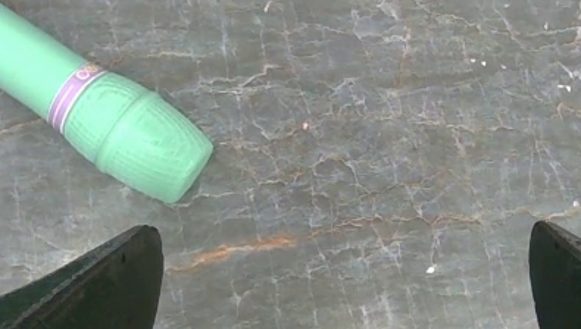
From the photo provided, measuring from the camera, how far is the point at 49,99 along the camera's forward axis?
0.977 feet

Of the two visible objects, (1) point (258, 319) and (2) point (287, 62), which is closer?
(1) point (258, 319)

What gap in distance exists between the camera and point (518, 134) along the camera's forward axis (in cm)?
37.8

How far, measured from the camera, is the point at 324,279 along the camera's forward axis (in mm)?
339

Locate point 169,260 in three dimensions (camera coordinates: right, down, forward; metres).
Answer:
(-0.060, 0.048, 0.327)

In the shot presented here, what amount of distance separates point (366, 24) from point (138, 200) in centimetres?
16.4

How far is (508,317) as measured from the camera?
1.163 ft

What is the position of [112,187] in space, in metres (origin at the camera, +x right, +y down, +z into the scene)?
(-0.088, 0.011, 0.329)

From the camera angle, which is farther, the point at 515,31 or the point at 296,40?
the point at 515,31

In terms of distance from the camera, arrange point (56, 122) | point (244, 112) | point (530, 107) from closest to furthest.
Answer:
point (56, 122) < point (244, 112) < point (530, 107)

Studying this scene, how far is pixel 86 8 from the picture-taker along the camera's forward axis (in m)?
0.344

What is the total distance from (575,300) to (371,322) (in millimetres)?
235

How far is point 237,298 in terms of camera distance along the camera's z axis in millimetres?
329

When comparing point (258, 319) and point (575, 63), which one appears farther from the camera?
point (575, 63)

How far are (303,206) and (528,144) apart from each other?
0.147 m

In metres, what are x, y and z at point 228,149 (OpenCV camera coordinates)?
(-0.032, -0.008, 0.343)

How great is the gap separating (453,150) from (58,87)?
0.703 ft

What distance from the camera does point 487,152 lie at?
37.2 cm

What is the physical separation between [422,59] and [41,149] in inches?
8.46

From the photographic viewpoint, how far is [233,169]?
0.342 m

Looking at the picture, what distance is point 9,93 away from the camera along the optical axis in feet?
1.013

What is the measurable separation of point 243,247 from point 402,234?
0.088 meters

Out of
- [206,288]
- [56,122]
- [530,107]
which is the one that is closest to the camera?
[56,122]
